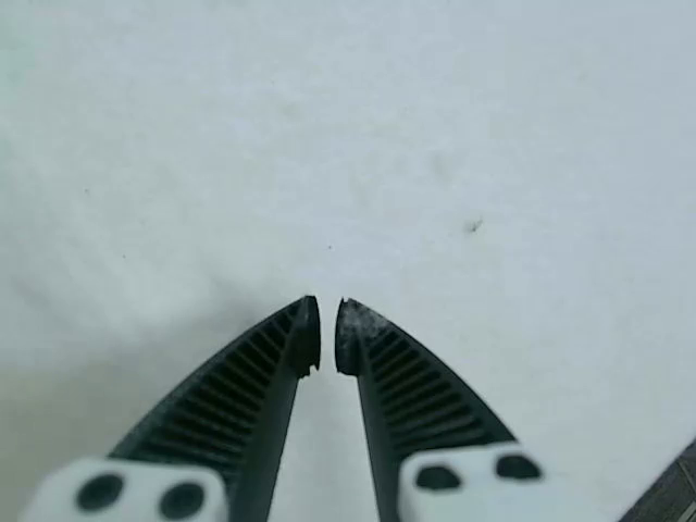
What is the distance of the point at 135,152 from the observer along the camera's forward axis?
0.474 ft

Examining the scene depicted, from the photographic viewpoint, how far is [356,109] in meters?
0.166

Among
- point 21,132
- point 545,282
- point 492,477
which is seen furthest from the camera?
point 545,282

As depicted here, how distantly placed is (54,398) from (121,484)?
0.250 ft

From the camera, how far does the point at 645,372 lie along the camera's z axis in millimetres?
205

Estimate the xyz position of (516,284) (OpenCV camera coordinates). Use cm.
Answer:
(5.9, 0.9, 18.5)

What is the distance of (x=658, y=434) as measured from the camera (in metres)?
0.205

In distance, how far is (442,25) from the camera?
177 mm

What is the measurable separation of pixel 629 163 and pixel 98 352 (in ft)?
0.681

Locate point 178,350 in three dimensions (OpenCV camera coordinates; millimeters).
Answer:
(-52, 26, 141)

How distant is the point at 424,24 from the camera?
175 millimetres

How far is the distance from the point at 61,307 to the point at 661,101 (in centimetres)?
24.0

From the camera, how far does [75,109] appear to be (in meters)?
0.141

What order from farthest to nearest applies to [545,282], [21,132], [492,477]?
[545,282], [21,132], [492,477]

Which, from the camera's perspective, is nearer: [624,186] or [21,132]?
[21,132]

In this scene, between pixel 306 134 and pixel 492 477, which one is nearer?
pixel 492 477

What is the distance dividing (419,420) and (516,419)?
107mm

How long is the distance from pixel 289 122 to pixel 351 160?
23mm

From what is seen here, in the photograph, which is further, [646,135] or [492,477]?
[646,135]

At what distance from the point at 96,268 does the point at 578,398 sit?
17.7 cm

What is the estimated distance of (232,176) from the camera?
0.494ft

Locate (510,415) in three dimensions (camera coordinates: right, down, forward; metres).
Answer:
(0.056, 0.057, 0.182)

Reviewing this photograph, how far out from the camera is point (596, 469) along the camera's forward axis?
0.637 ft
